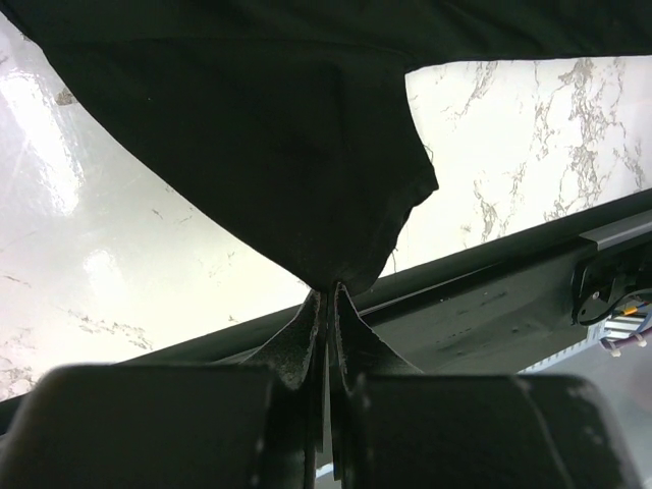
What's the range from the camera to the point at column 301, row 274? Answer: around 243 millimeters
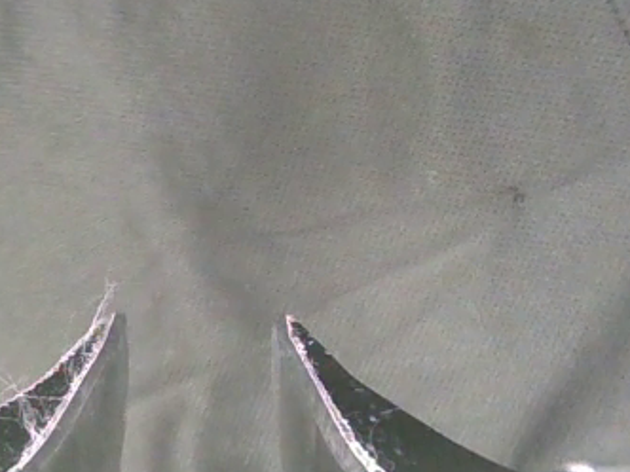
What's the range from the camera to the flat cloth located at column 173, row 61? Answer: around 175 millimeters
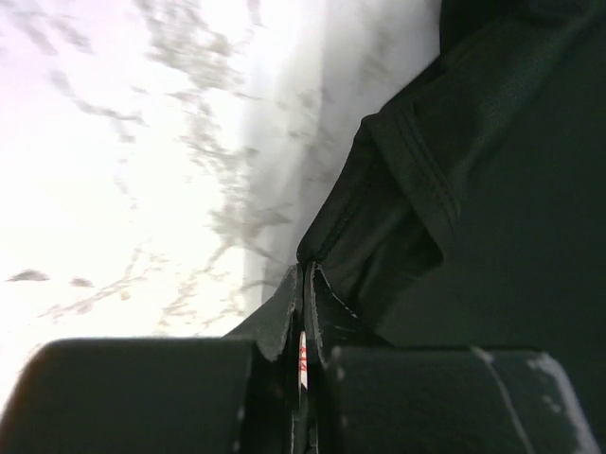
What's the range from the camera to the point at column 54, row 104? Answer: around 135 millimeters
